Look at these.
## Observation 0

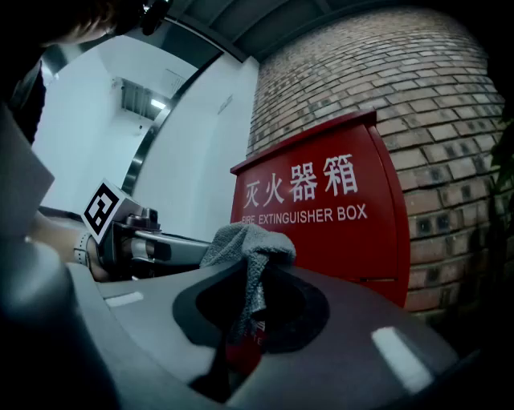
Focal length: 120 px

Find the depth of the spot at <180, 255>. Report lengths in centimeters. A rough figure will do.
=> 12
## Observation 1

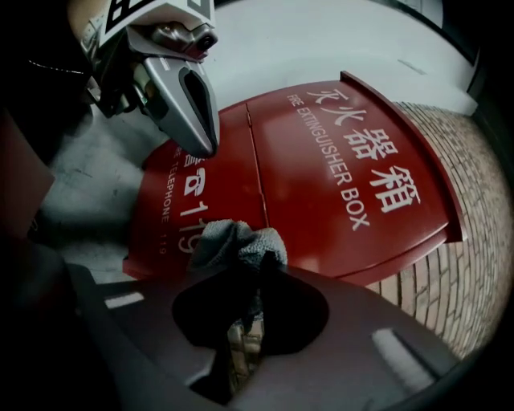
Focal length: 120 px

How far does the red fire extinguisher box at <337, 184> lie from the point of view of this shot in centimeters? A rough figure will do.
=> 10
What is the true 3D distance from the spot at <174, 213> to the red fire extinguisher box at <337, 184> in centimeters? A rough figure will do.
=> 21
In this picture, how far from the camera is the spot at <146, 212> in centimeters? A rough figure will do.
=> 20
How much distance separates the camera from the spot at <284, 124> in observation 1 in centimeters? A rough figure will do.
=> 15
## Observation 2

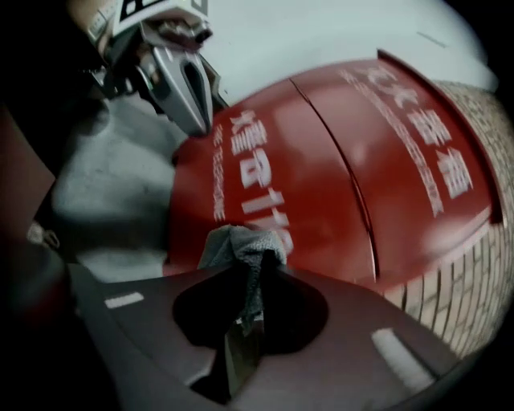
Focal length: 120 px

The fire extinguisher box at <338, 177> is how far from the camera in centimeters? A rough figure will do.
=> 10
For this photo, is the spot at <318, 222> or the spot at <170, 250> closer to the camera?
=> spot at <318, 222>
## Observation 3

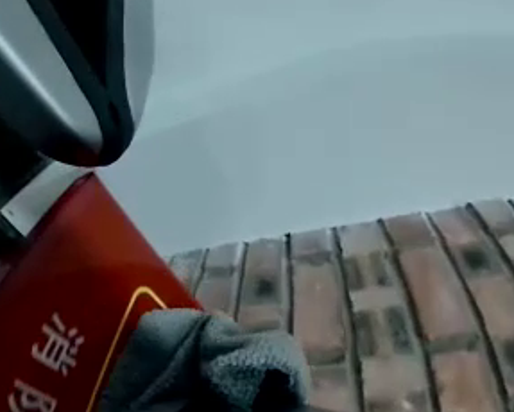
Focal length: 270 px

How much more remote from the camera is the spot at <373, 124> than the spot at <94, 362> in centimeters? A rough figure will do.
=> 25
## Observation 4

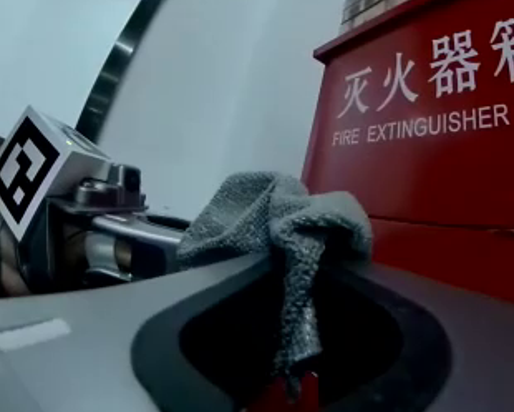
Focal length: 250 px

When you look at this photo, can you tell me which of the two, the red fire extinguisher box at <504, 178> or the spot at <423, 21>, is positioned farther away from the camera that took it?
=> spot at <423, 21>
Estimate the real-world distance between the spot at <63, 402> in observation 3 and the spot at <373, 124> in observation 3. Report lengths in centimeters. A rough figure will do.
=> 37
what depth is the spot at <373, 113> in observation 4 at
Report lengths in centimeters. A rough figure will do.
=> 23
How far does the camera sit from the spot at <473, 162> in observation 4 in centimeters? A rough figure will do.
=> 14
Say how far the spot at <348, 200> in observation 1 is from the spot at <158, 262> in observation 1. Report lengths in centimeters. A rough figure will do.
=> 26
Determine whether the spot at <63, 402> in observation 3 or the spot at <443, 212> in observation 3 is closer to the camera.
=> spot at <63, 402> in observation 3
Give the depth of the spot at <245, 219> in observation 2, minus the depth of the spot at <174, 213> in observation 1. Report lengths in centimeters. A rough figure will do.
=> -2
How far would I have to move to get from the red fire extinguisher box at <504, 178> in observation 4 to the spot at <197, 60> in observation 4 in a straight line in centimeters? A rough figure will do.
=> 69
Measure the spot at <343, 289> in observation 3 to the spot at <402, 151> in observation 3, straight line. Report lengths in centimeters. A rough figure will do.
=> 19
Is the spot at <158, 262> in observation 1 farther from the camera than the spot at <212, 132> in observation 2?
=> No
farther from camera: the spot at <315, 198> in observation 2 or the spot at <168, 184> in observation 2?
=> spot at <168, 184> in observation 2
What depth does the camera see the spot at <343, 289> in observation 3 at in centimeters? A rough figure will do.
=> 27
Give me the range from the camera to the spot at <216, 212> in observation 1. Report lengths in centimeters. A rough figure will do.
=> 14
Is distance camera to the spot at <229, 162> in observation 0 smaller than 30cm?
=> No
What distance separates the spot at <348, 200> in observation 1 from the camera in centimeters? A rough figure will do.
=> 10
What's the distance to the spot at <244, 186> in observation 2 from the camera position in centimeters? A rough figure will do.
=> 15
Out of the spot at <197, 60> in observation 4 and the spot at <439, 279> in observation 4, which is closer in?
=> spot at <439, 279> in observation 4
